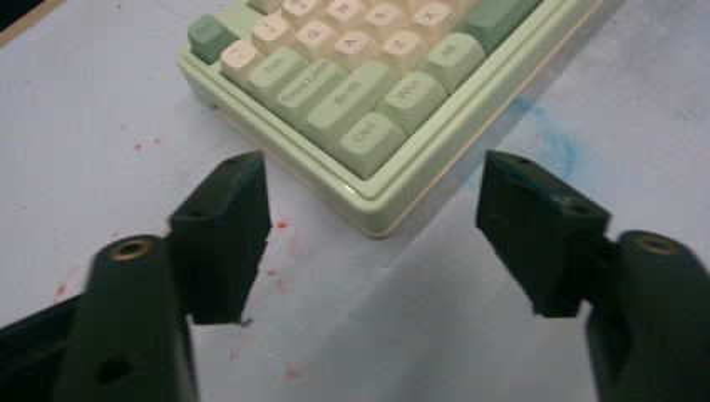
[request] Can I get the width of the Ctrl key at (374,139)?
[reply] Approximately 2.2 centimetres.
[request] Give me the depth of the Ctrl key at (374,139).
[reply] Maybe 12.6 centimetres.
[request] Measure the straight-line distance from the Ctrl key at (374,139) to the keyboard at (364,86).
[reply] 2.5 centimetres
